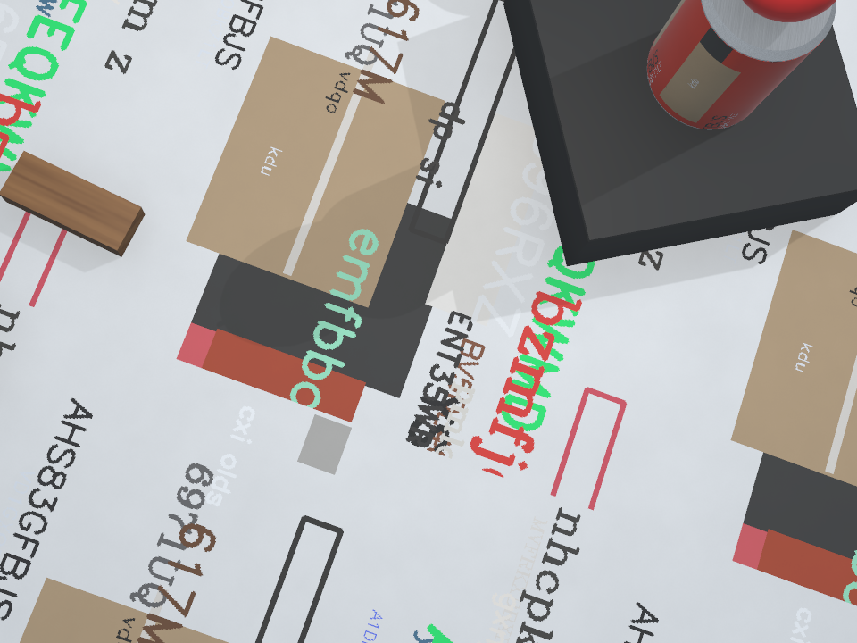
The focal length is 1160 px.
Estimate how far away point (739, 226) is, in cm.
74.3
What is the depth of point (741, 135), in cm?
71.2
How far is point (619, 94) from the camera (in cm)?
71.0
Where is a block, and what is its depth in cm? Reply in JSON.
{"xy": [72, 204], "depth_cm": 71.1}
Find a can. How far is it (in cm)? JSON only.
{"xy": [726, 59], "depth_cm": 61.9}
